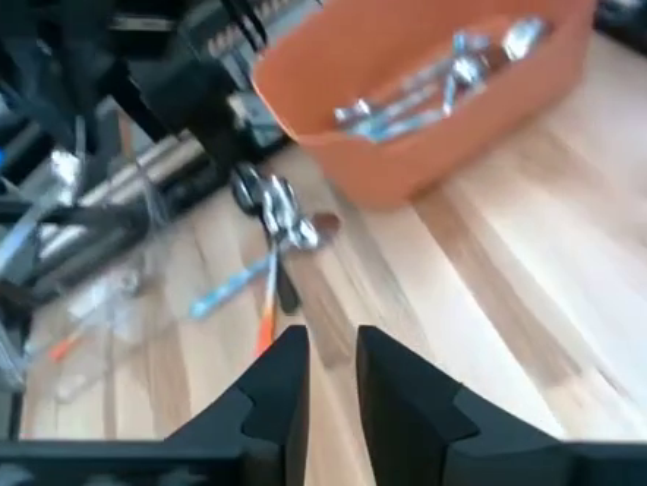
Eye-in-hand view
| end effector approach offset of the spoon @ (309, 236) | 14.1 in. |
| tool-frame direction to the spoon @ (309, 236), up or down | Down. |
